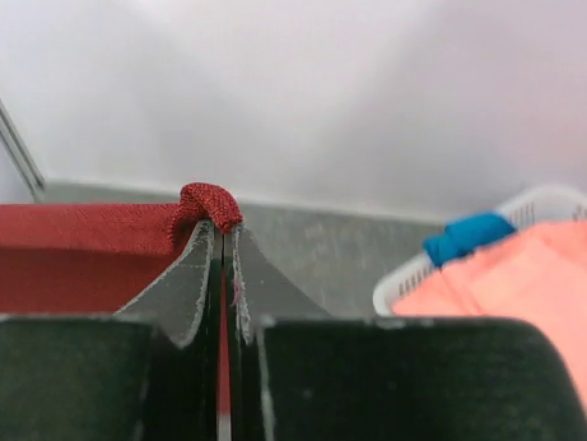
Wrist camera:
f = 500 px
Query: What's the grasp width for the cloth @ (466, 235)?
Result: About 4.2 centimetres
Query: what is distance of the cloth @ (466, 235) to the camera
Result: About 65.5 centimetres
